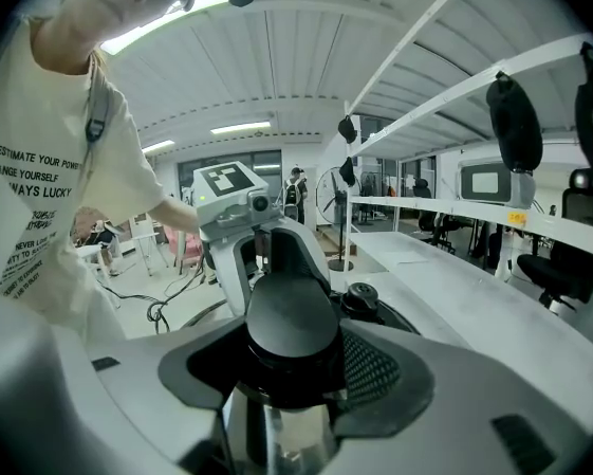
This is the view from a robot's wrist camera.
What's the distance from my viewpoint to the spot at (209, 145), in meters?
About 4.260 meters
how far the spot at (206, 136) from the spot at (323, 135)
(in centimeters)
About 332.8 centimeters
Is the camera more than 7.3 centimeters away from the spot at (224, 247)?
Yes
